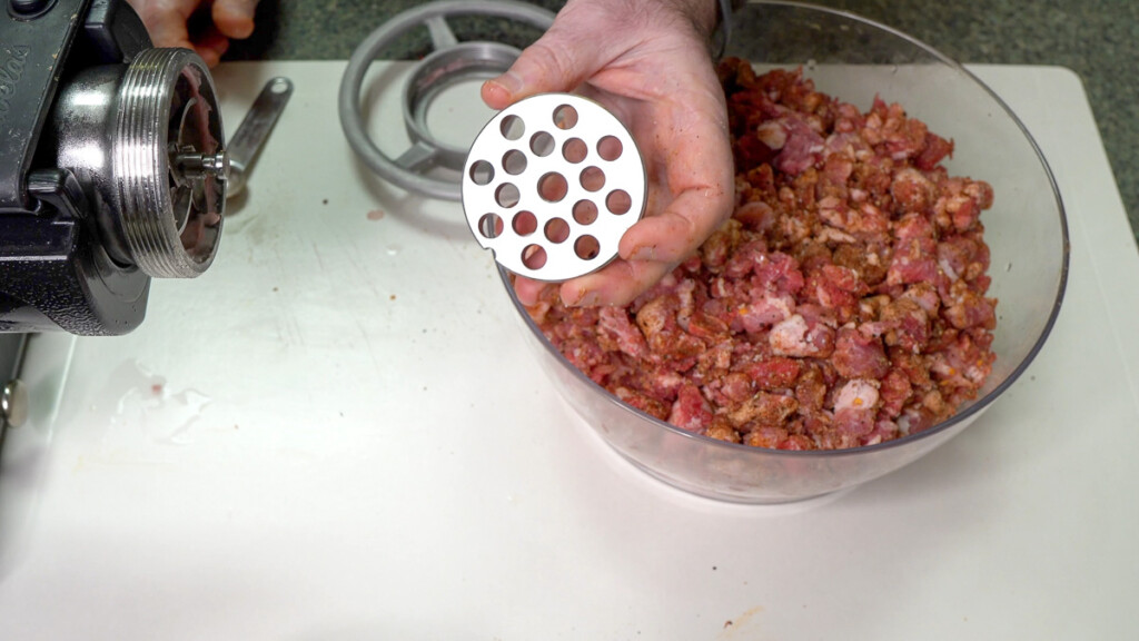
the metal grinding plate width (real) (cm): 7
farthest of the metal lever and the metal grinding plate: metal lever
